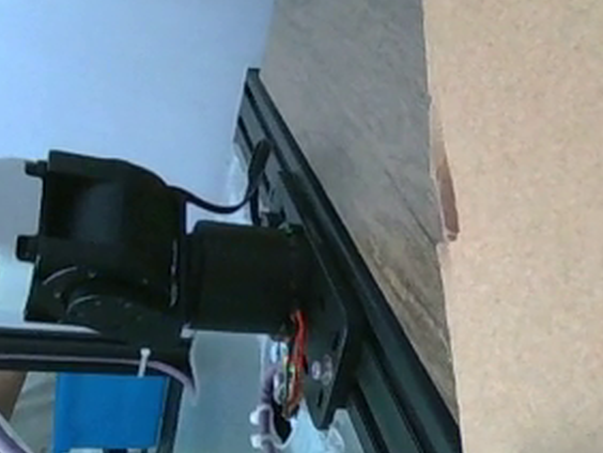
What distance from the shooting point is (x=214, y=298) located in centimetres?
46.1

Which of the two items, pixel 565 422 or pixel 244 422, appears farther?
pixel 244 422

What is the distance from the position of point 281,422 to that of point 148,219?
164mm

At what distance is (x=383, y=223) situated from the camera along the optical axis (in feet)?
1.31

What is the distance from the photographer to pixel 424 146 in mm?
361

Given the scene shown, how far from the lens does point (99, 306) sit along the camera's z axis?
431mm

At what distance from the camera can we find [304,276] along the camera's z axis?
0.47 metres

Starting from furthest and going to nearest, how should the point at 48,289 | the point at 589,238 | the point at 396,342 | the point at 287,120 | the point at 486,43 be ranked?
the point at 287,120 > the point at 48,289 > the point at 396,342 > the point at 486,43 > the point at 589,238

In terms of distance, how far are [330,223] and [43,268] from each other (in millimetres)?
151

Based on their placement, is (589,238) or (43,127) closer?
(589,238)

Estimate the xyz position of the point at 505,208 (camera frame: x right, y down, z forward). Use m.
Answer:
(0.026, -0.002, 0.104)

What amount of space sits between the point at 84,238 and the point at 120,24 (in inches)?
13.43

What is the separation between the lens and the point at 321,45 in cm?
53.6

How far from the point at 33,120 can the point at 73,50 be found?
0.236ft

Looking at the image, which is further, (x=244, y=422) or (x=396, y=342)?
(x=244, y=422)

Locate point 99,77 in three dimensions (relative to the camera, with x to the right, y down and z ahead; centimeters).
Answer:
(-16.4, -12.3, 73.9)

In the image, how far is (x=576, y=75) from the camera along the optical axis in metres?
0.09

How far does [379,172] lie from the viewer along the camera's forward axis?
0.41 m

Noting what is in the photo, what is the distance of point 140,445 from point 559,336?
3.317 feet

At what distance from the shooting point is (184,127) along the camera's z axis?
0.78 metres

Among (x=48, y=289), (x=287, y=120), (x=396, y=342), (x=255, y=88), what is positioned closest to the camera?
(x=396, y=342)

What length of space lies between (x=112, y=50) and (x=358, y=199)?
367 mm

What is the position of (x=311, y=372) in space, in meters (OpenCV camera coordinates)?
(0.006, 0.075, 0.431)
